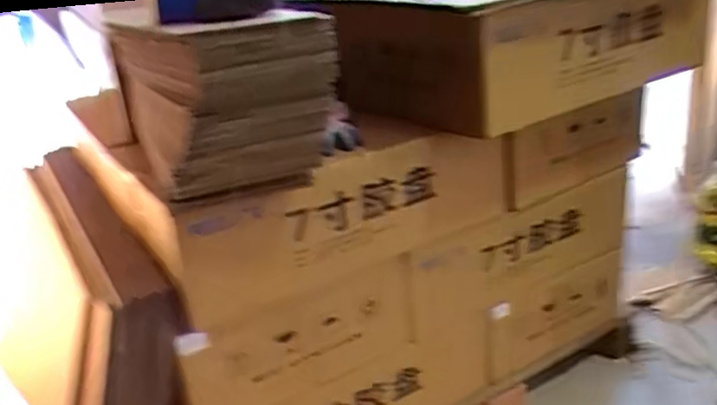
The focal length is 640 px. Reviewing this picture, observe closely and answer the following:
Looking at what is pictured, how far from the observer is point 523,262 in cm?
129.5

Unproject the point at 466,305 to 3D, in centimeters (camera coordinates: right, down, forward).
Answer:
(21.2, 20.3, 125.1)

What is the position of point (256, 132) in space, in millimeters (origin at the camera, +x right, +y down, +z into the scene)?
(-142, -98, 887)

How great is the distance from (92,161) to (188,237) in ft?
2.07

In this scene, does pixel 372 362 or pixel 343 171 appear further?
pixel 372 362

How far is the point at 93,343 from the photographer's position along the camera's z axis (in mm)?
989

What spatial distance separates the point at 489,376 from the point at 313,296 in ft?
1.71

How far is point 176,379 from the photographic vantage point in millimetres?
993

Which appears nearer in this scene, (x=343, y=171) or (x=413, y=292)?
(x=343, y=171)

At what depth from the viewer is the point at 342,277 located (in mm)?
1077

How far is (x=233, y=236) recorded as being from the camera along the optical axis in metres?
0.93

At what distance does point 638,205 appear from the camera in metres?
2.15

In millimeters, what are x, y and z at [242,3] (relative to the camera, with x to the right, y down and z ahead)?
(-173, -296, 950)

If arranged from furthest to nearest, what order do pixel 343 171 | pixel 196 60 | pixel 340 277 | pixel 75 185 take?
pixel 75 185
pixel 340 277
pixel 343 171
pixel 196 60

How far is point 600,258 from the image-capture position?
149.9 centimetres

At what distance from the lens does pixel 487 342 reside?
1.33 m

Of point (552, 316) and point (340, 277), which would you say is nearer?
point (340, 277)

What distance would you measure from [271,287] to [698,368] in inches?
44.37

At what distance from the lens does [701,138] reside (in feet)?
6.32

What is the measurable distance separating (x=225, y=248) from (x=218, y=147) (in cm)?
14.8

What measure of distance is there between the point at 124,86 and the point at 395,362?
73.0 centimetres

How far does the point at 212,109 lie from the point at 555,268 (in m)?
0.84

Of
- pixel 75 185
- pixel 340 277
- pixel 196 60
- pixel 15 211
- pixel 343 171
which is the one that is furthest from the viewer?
pixel 15 211
